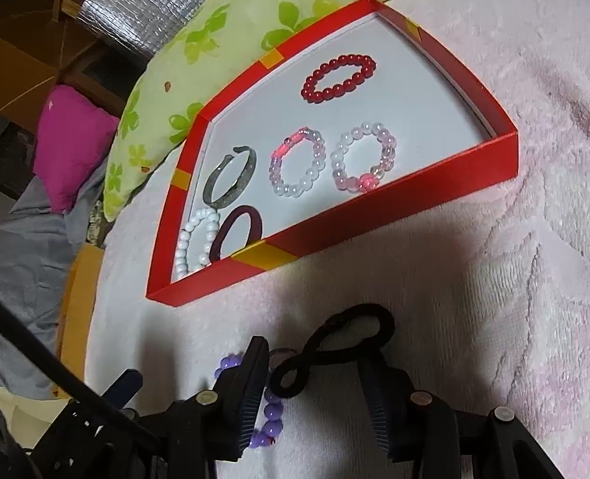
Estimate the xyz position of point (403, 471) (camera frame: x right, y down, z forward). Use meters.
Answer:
(0.044, 0.094, 0.082)

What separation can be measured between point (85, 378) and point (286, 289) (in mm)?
557

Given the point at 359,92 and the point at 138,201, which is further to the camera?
the point at 138,201

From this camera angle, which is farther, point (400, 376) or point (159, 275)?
point (159, 275)

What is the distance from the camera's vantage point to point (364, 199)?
0.381ft

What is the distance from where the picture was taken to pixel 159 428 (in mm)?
64

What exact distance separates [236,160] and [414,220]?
18.1 centimetres

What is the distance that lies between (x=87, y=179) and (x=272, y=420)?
3.052 ft

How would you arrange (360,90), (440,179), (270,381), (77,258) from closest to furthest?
(440,179) < (270,381) < (360,90) < (77,258)

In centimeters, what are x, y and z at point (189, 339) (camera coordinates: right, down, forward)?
(-8.5, 7.7, 20.4)

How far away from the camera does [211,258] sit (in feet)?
0.67

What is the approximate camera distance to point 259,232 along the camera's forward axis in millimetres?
185

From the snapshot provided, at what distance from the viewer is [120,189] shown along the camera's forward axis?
0.52 m

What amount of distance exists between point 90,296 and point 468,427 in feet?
2.25

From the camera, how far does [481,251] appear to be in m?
0.10

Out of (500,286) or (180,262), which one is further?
(180,262)

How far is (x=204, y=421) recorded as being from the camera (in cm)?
6.6

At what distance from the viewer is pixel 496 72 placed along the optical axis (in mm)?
132

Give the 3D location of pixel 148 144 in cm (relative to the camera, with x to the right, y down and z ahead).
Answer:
(-26.4, -17.6, 44.6)

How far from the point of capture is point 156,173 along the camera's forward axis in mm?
482

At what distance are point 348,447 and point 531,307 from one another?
0.323ft

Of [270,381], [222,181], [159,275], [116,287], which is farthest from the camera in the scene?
[116,287]

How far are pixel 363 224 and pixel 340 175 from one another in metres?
0.04
